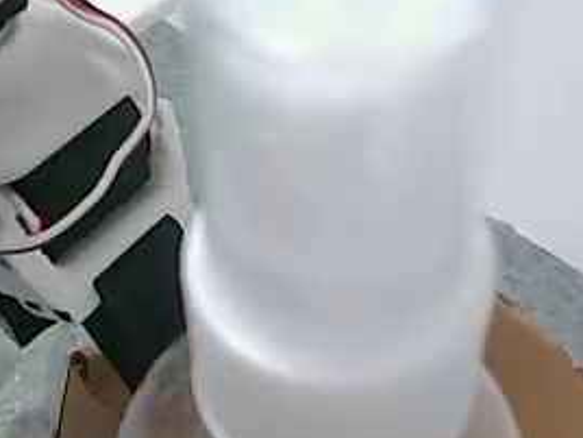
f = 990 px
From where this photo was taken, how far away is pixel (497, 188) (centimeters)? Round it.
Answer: 53 centimeters.
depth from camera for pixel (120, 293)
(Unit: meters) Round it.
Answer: 0.23 meters.
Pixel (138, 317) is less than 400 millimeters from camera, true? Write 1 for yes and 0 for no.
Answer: 1
